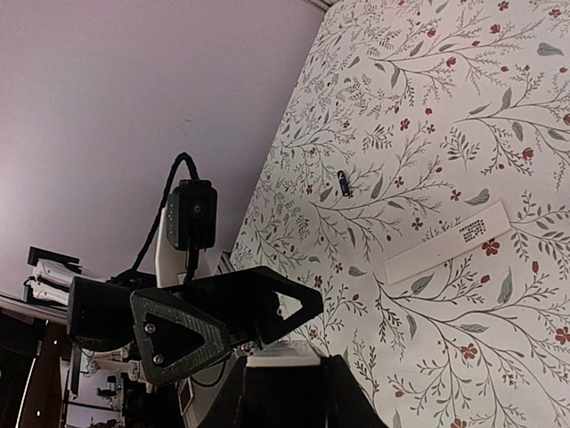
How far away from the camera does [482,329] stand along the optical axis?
0.216 metres

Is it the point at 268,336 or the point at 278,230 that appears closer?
the point at 268,336

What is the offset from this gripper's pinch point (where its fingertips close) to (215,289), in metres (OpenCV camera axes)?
(-0.056, 0.007, 0.134)

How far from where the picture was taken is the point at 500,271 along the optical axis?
0.217 m

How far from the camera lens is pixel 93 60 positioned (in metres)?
0.528

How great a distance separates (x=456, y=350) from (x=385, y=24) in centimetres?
49.9

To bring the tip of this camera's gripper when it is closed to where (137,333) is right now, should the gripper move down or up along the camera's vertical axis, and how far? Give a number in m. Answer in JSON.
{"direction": "down", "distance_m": 0.026}

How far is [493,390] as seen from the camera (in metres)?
0.185

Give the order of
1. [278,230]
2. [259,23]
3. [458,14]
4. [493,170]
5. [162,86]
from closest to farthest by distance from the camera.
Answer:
[493,170], [458,14], [278,230], [162,86], [259,23]

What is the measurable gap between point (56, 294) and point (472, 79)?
0.603 meters

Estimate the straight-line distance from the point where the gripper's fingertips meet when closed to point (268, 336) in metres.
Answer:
0.149

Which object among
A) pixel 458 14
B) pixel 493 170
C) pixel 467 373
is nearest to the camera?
pixel 467 373

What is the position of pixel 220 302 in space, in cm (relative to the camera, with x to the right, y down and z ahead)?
(-5.2, 7.0, 22.8)

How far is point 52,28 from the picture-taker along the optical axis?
1.495 feet

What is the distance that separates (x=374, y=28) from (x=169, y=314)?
1.788 ft

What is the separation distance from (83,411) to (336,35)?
168.04 inches

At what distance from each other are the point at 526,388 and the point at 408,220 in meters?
0.216

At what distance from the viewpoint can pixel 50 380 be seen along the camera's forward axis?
3.016 meters

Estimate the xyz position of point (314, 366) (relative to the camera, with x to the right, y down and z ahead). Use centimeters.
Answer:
(0.7, 3.8, 6.9)

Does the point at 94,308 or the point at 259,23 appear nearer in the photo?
the point at 94,308

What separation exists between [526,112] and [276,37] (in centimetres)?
64.0

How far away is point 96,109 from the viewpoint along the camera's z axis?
0.566 m

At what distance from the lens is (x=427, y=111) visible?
0.332 meters

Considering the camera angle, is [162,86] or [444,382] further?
[162,86]

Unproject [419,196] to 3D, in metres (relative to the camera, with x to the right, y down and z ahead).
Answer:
(0.149, -0.018, 0.318)

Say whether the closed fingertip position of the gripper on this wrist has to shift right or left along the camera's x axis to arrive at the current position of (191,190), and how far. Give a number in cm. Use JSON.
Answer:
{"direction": "left", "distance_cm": 7.2}

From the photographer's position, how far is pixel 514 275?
0.204m
